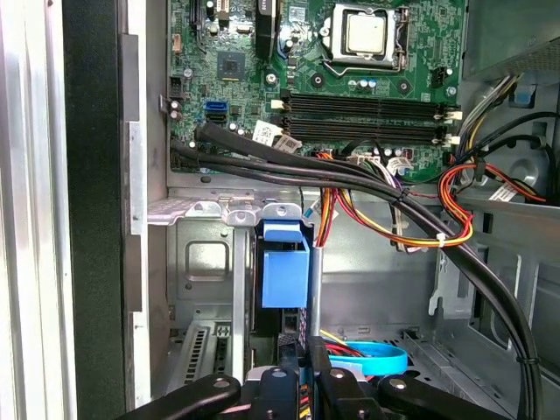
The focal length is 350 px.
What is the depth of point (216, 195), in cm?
29.9
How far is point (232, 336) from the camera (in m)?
0.163
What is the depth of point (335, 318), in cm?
33.1
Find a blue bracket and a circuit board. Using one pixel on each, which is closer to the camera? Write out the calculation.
Blue bracket: pixel (286, 267), depth ≈ 15.6 cm
Circuit board: pixel (214, 65), depth ≈ 27.7 cm
Compare the depths: 15.6 < 27.7
Answer: blue bracket
